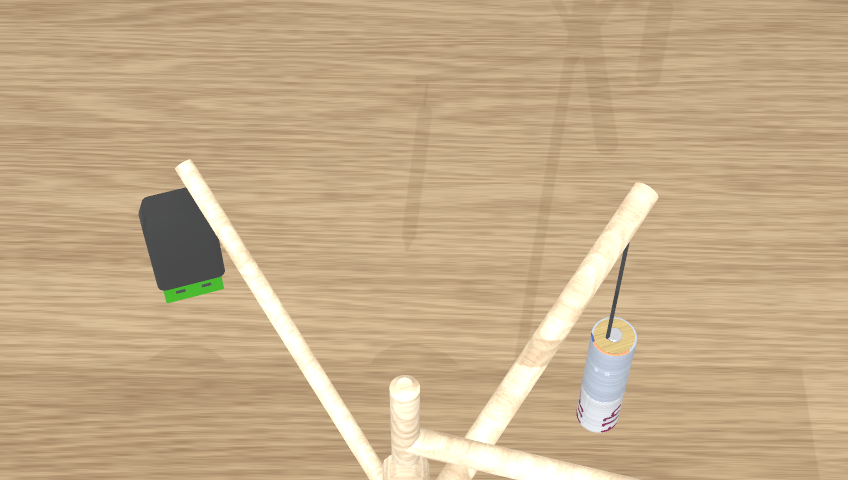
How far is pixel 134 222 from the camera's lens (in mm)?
1762

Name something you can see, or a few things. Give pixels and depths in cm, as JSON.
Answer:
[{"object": "plug", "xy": [181, 246], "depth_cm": 46.7}]

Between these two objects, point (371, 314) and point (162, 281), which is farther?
point (371, 314)

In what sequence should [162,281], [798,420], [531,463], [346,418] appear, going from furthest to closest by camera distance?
1. [798,420]
2. [162,281]
3. [346,418]
4. [531,463]

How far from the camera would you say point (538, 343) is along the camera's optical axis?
1.561ft

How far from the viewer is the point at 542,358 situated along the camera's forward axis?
47.5 centimetres

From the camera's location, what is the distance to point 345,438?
44.1 centimetres

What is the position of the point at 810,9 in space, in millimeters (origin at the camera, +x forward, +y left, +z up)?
(1978, -536, 319)

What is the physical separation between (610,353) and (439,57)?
139.3 centimetres

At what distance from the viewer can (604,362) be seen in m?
0.57

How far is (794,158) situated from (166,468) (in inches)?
34.42

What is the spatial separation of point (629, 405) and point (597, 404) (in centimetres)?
104.2

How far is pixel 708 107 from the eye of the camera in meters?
1.87

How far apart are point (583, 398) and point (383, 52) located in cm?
137.2

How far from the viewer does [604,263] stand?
1.591ft

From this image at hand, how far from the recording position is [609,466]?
1.57 m

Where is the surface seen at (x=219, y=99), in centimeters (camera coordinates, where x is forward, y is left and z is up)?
(187.9, 26.9, 18.5)

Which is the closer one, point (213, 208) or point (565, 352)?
point (213, 208)
